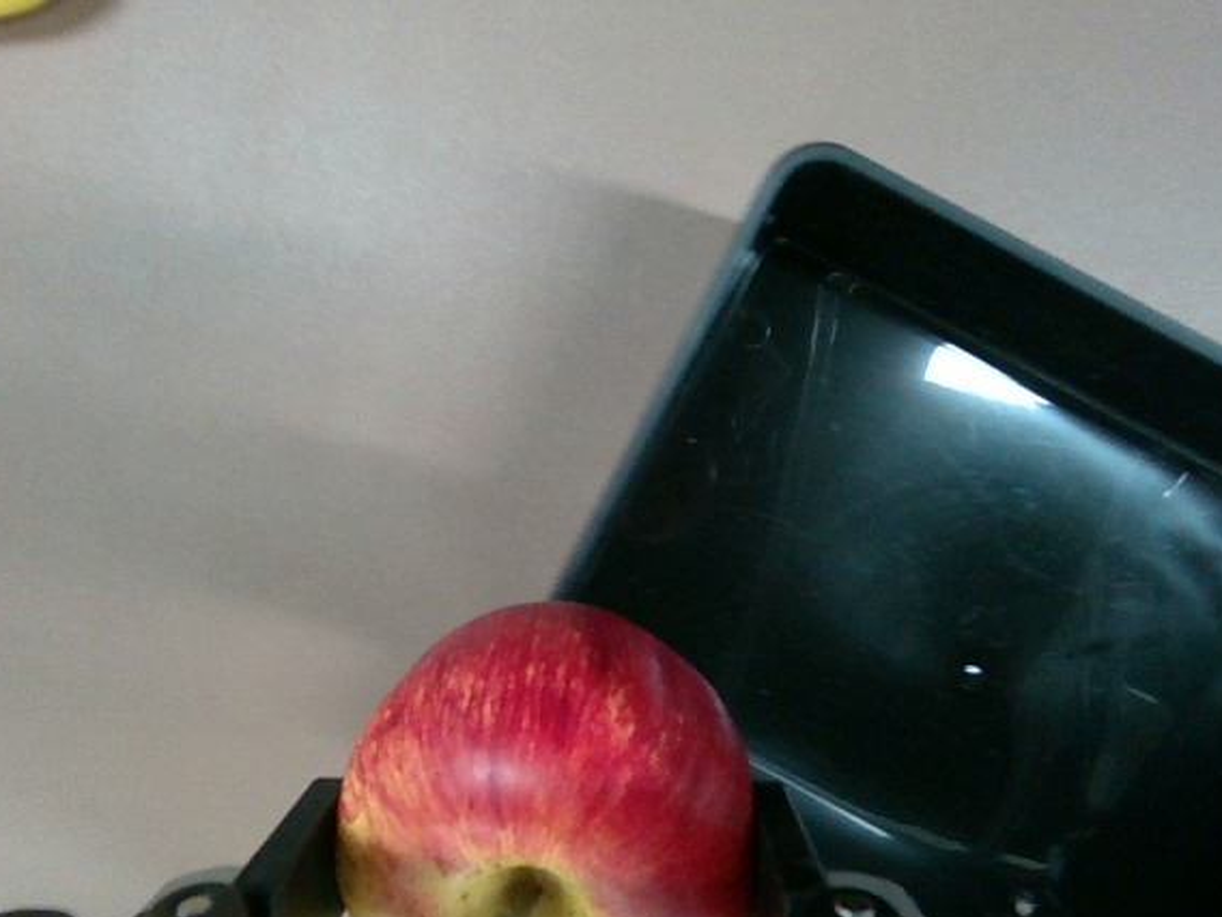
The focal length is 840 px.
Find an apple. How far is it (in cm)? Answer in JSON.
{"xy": [545, 814], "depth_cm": 12.3}
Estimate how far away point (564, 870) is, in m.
0.126
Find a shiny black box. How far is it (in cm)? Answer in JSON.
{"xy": [1025, 646], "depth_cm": 31.9}
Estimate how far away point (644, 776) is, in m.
0.126
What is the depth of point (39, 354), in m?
0.336
